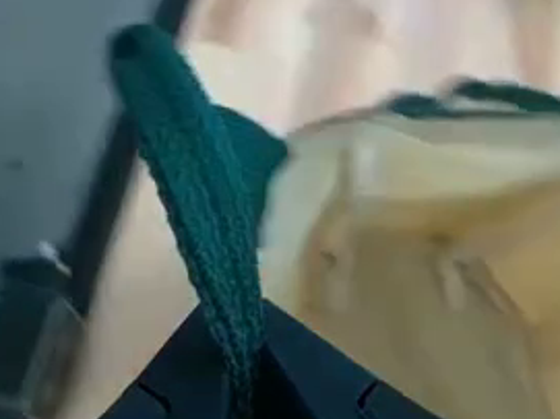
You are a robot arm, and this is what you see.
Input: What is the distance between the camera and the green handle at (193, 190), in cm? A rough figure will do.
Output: Approximately 9 centimeters
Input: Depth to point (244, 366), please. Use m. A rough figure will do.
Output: Approximately 0.08 meters
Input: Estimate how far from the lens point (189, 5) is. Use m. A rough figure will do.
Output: Approximately 0.36 meters
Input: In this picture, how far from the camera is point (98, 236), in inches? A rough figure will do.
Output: Approximately 11 inches
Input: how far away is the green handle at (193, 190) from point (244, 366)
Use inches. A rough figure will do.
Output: Approximately 1 inch
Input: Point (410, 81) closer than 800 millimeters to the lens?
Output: Yes
